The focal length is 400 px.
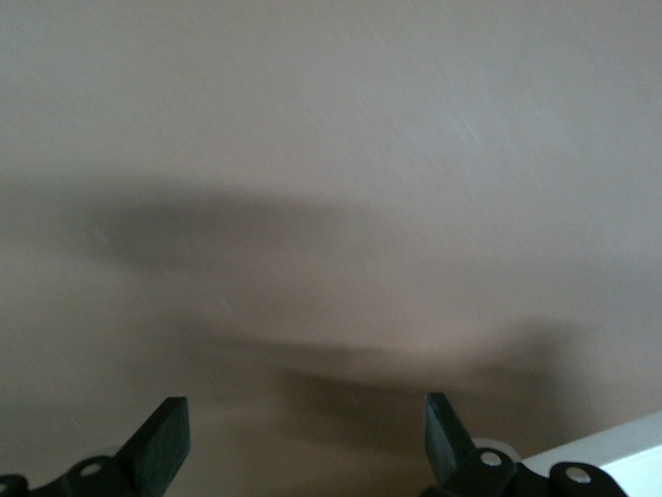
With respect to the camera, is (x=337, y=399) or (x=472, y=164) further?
(x=337, y=399)

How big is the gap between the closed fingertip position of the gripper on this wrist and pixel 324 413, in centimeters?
4.4

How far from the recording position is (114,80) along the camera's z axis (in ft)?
0.545

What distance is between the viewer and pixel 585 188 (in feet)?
0.603

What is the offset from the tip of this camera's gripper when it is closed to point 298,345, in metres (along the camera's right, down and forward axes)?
(-0.007, -0.017, 0.030)

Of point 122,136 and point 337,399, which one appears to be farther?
point 337,399

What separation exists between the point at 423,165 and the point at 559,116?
6.4 cm

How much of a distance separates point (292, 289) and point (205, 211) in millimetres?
53

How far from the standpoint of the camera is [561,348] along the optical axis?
200 mm

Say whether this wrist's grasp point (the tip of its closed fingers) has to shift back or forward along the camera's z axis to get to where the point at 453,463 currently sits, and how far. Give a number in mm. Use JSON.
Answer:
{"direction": "back", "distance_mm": 51}

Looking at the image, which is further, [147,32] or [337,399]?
[337,399]

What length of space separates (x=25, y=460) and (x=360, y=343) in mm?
180

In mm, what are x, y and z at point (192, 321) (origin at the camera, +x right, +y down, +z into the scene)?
(-67, 33, 190)

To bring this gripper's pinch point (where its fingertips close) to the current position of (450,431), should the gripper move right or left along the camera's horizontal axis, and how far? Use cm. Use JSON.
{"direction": "right", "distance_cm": 4.5}

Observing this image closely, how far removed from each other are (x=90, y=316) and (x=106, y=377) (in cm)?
3.2

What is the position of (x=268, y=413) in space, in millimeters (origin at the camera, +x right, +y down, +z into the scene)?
(-33, 81, 202)

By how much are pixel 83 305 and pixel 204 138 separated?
0.097 m

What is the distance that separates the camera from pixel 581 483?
9.2 cm

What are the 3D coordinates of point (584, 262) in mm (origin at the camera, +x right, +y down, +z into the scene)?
(121, 5, 191)

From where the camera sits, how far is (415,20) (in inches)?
6.53

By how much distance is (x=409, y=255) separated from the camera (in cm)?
18.7

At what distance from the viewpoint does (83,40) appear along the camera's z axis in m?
0.162

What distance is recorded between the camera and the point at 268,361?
0.643 ft

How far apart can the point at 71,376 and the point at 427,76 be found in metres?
0.217

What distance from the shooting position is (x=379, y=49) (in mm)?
168
